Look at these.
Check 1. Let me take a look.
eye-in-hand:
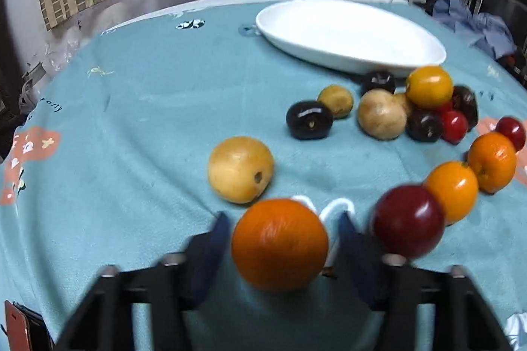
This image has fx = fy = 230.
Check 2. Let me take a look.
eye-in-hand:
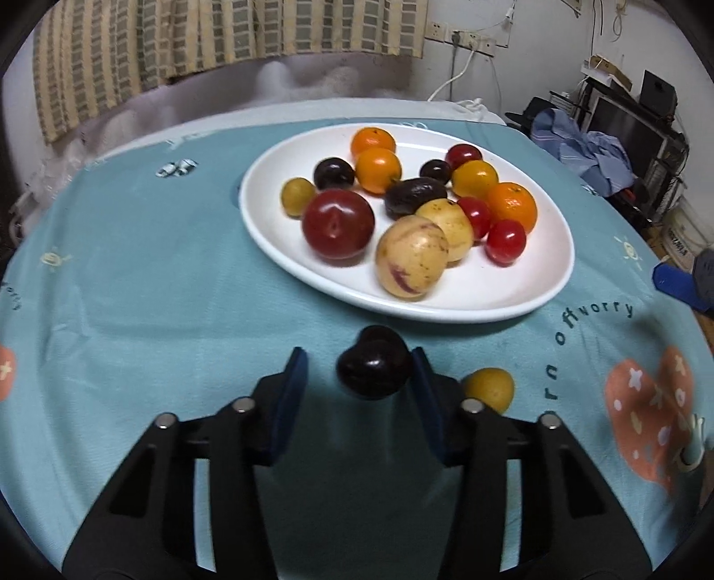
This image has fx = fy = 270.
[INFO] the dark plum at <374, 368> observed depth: 10.1 cm
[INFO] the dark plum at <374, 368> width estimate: 2.6 cm
